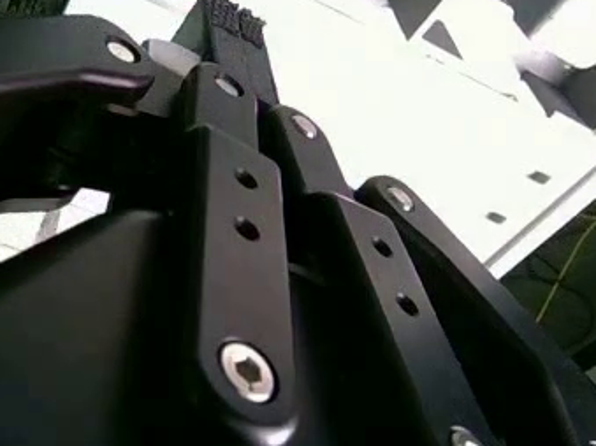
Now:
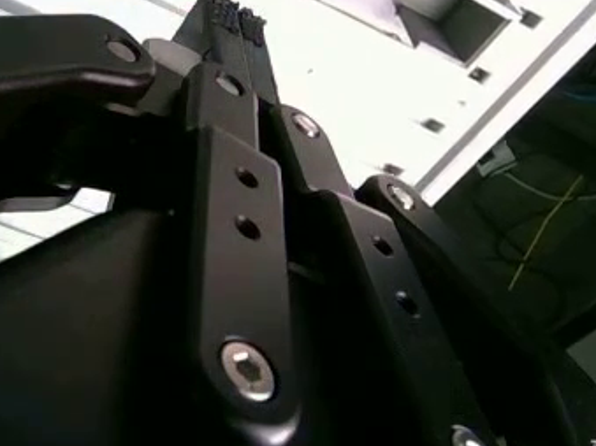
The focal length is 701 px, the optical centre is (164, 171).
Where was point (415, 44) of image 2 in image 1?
[549, 114]
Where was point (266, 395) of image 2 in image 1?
on the gripper
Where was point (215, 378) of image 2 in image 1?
on the gripper
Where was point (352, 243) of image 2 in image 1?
on the gripper
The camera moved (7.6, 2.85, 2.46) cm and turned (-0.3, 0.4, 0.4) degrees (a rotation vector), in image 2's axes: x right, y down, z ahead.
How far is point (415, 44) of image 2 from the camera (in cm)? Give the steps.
Match in image 1: (549, 114)
Lens distortion: small
Corrected for the turn = (549, 114) rotated by (0.3, -0.4, -0.4) degrees = (542, 108)
Shift in x = 542 − 415 = 127 px
Pixels from centre = 542 − 164 = 378 px
Depth = (focal length × move right − pixels from centre × move ahead) ÷ shift = (701 × 7.6 − 378 × 2.46) ÷ 127 = (5327.6 − 929.88) ÷ 127 = 4397.72 ÷ 127 = 34.6 cm
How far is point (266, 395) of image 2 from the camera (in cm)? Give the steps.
Match in image 1: it moves with the camera, so can't triangulate
Depth by eye ≈ 7.0 cm
